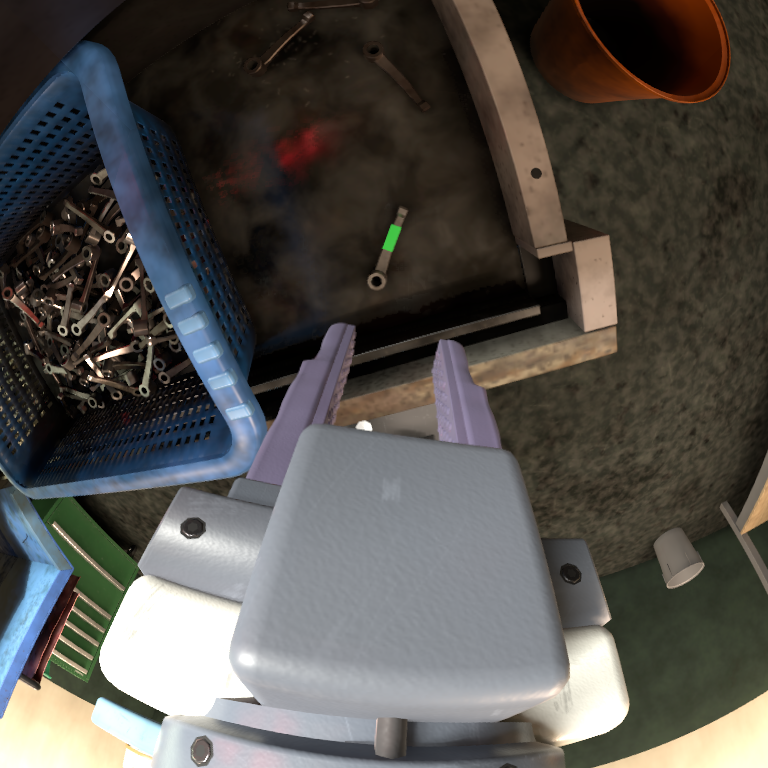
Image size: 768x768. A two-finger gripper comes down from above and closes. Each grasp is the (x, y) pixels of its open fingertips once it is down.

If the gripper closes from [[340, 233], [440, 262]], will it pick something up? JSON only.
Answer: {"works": false, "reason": "slips"}

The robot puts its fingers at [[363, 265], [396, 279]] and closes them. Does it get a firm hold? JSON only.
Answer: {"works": true}

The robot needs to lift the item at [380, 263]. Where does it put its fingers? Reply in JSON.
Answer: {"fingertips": [[370, 293], [409, 197]]}

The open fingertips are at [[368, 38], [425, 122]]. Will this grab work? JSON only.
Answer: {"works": true}

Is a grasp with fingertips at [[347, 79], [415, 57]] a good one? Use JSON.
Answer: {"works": false, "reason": "slips"}

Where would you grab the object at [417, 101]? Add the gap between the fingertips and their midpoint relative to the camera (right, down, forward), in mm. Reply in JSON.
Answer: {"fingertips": [[373, 38], [389, 98]], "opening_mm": 57, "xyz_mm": [-2, -247, 221]}

